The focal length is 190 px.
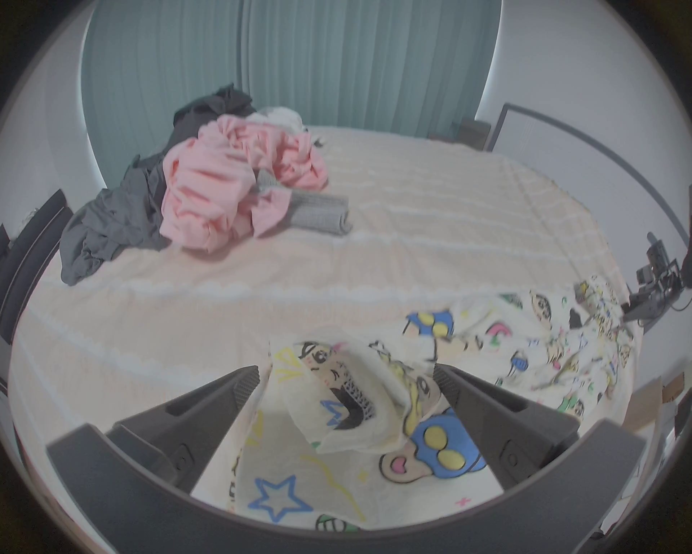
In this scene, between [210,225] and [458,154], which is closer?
[210,225]

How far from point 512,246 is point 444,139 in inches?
56.92

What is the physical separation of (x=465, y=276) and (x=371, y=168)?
32.5cm

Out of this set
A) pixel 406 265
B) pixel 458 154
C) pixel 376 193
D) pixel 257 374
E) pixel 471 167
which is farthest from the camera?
pixel 458 154

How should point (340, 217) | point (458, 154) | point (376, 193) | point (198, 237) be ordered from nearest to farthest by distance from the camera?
point (198, 237)
point (340, 217)
point (376, 193)
point (458, 154)

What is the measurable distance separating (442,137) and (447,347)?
5.687 ft

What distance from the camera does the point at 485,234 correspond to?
25.9 cm

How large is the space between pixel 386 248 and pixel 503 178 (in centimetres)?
75.2

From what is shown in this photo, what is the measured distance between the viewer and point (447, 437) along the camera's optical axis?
0.239 feet

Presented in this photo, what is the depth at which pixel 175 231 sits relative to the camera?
0.435 feet

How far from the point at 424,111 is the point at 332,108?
71.3 cm

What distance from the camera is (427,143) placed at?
2.713ft

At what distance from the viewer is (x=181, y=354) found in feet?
0.352

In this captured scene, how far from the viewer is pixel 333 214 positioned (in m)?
0.215

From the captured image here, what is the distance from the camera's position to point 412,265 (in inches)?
7.54

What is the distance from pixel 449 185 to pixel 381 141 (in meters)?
0.449

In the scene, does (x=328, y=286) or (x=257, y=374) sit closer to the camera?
(x=257, y=374)

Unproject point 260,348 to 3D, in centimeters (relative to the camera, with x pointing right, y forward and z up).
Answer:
(-6.2, 12.3, -5.2)

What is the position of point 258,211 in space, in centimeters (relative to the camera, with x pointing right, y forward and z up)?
(-9.5, 18.5, 7.0)

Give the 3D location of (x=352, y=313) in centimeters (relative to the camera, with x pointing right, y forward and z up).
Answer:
(0.5, 14.9, -2.9)

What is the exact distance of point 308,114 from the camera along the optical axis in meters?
1.003

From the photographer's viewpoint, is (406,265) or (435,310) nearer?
(435,310)

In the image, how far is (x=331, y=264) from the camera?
18.2 cm
